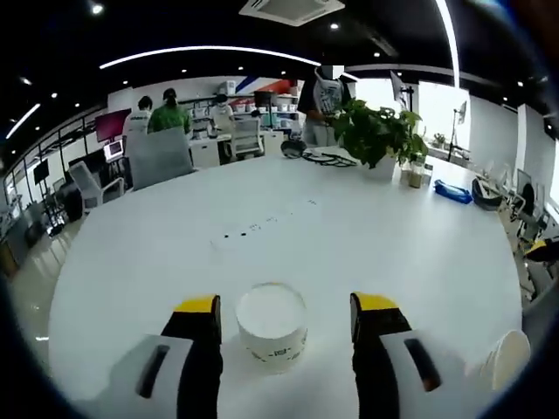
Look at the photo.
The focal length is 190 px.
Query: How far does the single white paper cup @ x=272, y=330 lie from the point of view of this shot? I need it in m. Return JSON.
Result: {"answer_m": 0.105}
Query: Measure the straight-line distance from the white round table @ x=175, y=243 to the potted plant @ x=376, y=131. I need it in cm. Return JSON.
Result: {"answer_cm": 62.3}
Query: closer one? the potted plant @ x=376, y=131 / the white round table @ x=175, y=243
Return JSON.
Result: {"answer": "white round table"}
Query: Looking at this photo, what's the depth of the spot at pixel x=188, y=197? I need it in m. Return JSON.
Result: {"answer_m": 0.526}
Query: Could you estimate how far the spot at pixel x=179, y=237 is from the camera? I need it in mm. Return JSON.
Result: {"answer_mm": 337}
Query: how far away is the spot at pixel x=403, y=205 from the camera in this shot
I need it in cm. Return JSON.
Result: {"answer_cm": 43.5}
